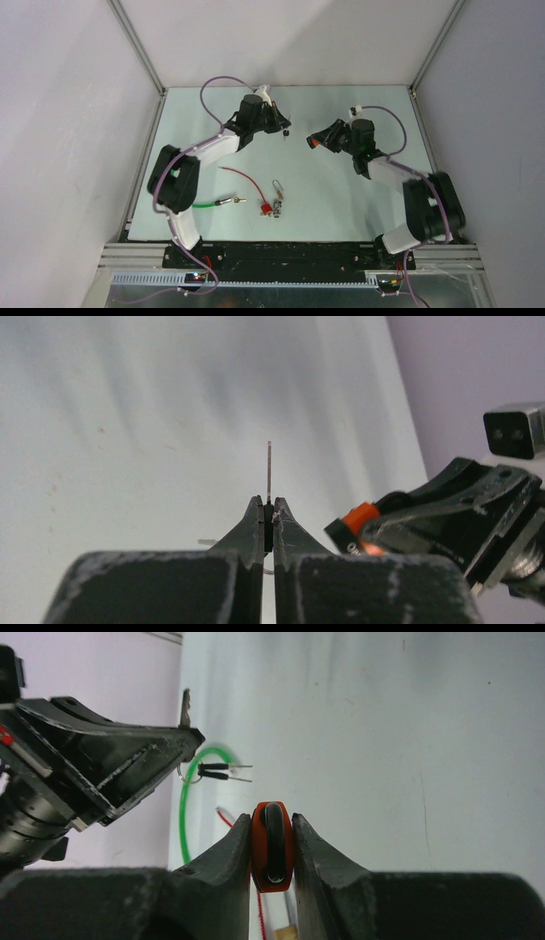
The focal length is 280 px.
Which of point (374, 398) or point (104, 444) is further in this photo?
point (374, 398)

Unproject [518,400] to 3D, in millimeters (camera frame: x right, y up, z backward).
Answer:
(455, 131, -512)

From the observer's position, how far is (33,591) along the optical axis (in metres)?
0.194

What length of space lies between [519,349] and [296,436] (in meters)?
0.459

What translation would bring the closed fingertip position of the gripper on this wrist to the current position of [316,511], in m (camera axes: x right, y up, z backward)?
(0.061, -0.038, -0.236)

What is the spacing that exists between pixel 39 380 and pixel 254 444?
0.200 m

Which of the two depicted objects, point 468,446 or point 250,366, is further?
point 468,446

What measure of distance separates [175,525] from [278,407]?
7.64 inches

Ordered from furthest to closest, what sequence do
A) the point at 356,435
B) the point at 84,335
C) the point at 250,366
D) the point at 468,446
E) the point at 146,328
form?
the point at 468,446, the point at 356,435, the point at 250,366, the point at 146,328, the point at 84,335

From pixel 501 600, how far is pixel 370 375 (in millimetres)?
617

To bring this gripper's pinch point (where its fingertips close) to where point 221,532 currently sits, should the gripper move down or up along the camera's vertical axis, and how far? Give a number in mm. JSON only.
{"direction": "down", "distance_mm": 46}

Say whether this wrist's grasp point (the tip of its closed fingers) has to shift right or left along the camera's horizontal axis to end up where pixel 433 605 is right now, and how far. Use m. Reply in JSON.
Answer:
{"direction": "right", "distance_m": 0.019}

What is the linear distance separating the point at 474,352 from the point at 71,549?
701mm

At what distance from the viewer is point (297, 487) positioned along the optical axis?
36.5 centimetres

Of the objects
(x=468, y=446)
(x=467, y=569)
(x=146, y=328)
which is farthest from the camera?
(x=468, y=446)

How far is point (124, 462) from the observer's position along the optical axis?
0.240m

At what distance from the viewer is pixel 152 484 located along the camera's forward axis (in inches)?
9.94

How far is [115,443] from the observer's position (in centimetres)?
23.6

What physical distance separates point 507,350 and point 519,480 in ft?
1.524

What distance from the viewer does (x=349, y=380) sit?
0.468 metres

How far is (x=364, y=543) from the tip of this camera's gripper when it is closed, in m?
0.093

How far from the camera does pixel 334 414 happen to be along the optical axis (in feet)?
1.420

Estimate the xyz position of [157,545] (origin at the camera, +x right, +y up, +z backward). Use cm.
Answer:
(-10.6, -6.8, -24.9)

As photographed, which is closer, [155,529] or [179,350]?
[155,529]

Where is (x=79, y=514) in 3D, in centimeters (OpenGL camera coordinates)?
(-15.4, -3.5, -21.6)

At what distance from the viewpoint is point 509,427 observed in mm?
223

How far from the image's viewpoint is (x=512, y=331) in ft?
1.607
